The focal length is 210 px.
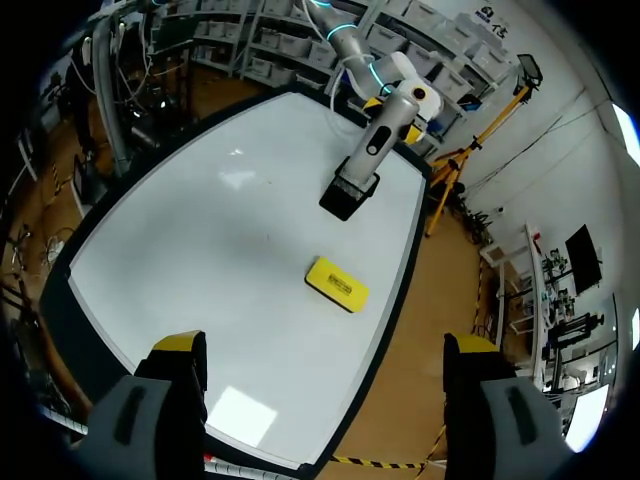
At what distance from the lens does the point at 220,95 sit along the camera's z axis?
5.288ft

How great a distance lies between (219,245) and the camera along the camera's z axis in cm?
32.7

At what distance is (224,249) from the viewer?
12.92 inches

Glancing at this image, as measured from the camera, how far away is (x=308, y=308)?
0.34m

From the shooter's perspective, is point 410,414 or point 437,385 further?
point 437,385

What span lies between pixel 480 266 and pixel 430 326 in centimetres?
118.5

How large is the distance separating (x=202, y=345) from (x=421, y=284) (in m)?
1.62

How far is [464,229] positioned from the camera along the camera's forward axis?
6.746 ft

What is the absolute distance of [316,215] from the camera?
424 mm

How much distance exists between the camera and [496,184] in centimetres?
180.9

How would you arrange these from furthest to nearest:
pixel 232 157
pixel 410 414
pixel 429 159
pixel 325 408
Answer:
pixel 429 159
pixel 410 414
pixel 232 157
pixel 325 408

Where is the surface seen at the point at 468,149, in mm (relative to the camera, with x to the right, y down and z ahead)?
(1162, -771, 1291)

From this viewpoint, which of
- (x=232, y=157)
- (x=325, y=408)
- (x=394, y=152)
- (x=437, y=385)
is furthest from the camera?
(x=437, y=385)

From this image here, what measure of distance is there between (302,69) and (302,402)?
2.41 m

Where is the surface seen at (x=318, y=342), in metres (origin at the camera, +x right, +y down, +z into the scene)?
(-0.011, 0.160, 0.320)

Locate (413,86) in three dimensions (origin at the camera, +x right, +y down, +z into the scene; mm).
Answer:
(158, -283, 274)

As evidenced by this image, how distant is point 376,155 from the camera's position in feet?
1.01

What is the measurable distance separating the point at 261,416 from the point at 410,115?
19.64 inches

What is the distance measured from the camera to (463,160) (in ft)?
5.08

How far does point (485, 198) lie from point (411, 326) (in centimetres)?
194.3

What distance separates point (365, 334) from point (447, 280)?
159.7cm

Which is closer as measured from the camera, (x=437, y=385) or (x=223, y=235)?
(x=223, y=235)

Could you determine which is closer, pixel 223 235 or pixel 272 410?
pixel 272 410
